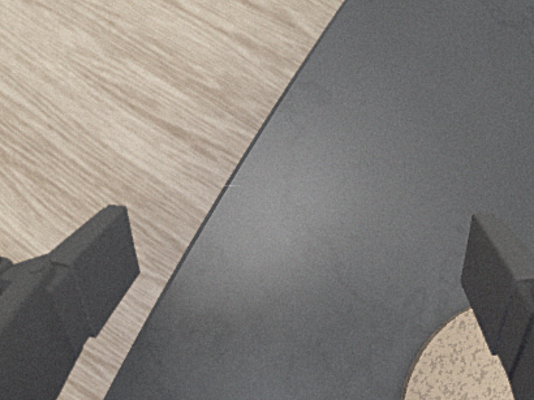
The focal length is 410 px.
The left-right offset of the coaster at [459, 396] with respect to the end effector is 73mm right.
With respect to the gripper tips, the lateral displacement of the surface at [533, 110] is 133mm right.
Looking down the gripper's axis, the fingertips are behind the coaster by 27mm.
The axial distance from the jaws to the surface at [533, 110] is 131mm.
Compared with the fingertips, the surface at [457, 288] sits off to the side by 72mm right.
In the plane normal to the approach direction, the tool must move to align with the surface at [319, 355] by 6mm right and 73mm down.
